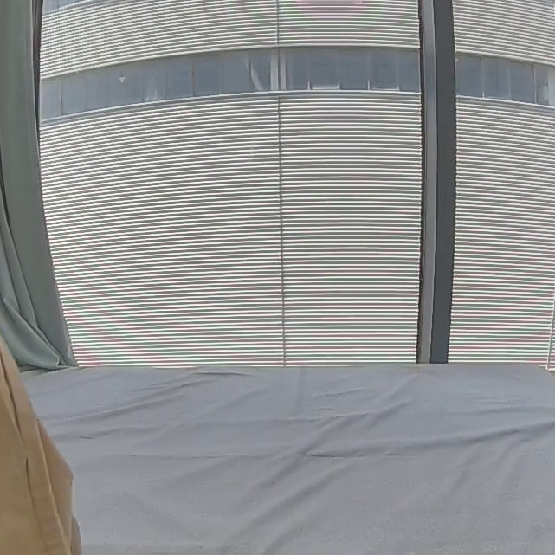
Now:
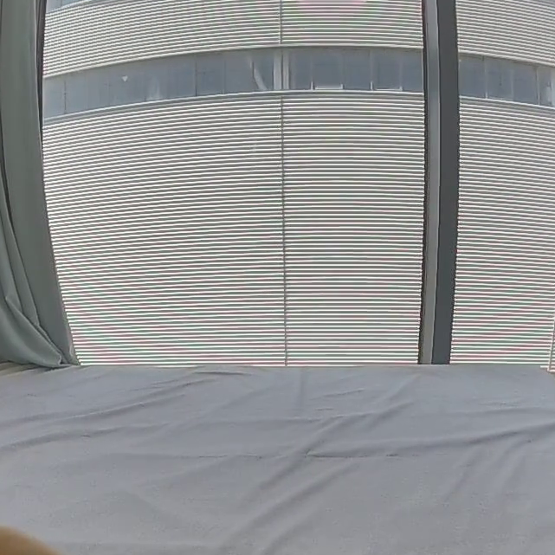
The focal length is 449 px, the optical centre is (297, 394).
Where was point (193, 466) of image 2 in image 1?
[192, 466]
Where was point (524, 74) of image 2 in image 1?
[521, 72]
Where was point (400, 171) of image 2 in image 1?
[397, 170]
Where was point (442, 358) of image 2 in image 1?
[440, 357]
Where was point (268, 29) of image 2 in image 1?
[266, 29]
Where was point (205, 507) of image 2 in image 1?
[204, 508]
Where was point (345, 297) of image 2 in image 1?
[343, 297]
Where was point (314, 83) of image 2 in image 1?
[312, 83]
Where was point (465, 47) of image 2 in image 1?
[462, 46]
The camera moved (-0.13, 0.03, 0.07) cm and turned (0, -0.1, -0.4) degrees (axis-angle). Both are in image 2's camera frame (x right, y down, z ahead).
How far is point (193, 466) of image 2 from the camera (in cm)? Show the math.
Match in image 1: (192, 466)
Lens distortion: small
Corrected for the turn = (192, 466) rotated by (0, 0.1, 0.4) degrees = (192, 465)
Parallax in x = 192 - 193 = -1 px, too small to triangulate
Depth ≈ 77.4 cm
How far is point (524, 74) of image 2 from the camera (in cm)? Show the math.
Match in image 1: (521, 72)
Lens distortion: too large to triangulate
Depth ≈ 120.5 cm
